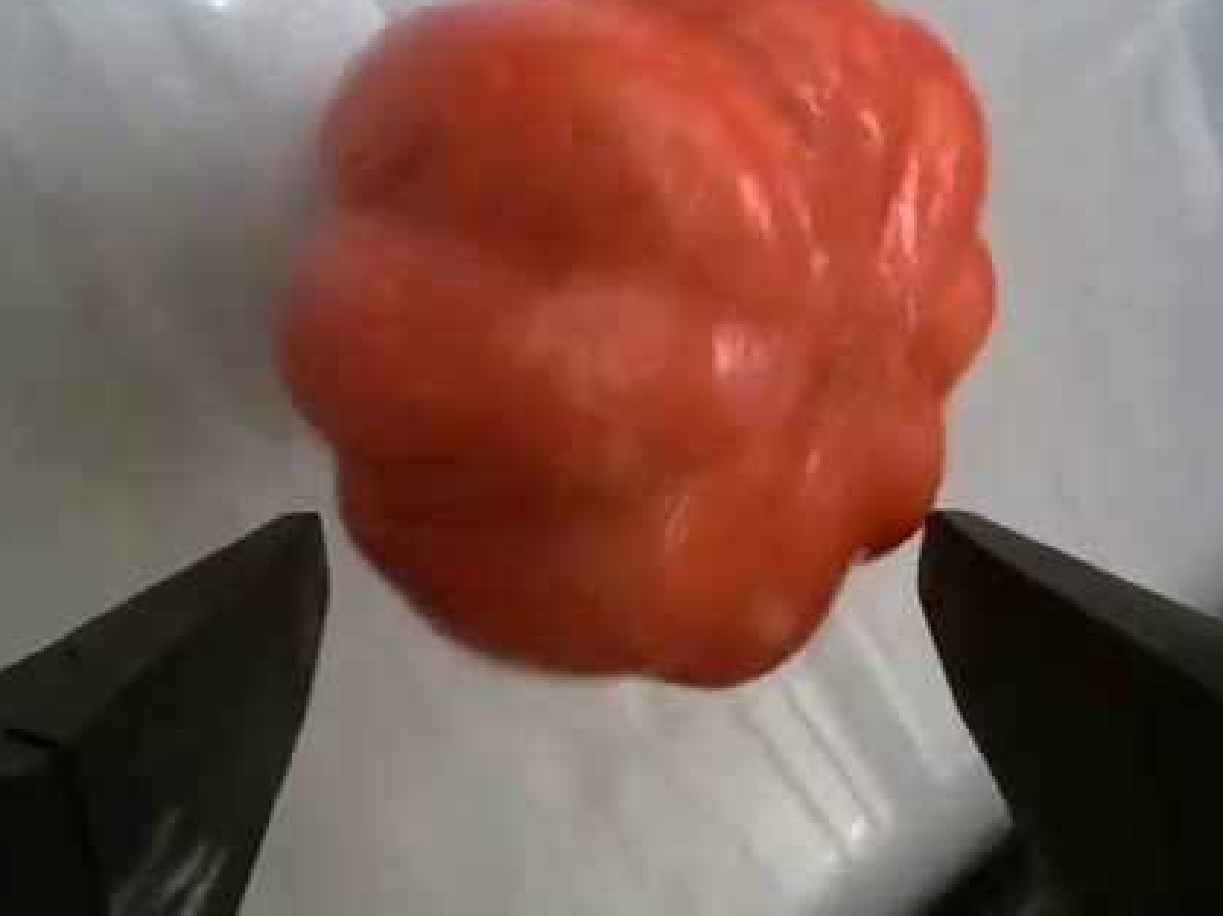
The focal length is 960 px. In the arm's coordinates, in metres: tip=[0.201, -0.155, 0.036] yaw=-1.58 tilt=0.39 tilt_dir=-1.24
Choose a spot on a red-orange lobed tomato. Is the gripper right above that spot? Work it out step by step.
Red-orange lobed tomato: at (646, 275)
Going straight down, the gripper lands at: (623, 562)
Error right in the image ≈ -0.010 m (measured parallel to the ground, though from here the point appears right of the landing spot)
Error up in the image ≈ 0.036 m
Image right, in the arm's axes = (cos(yaw), sin(yaw)) = (cos(-1.58), sin(-1.58)) = (-0.009, -1.000)
Image up, in the arm's axes = (-sin(yaw), cos(yaw)) = (1.000, -0.009)
Move = error right × image right + error up × image up = -0.010 × (-0.009, -1.000) + 0.036 × (1.000, -0.009) = (0.036, 0.010) m
New position = tip + move = (0.201, -0.155) + (0.036, 0.010) = (0.237, -0.145) m
Distance to move = √(0.036² + 0.010²) = 0.037 m
Lined up (within 0.02 m)? 0.037 ≥ 0.02, so no
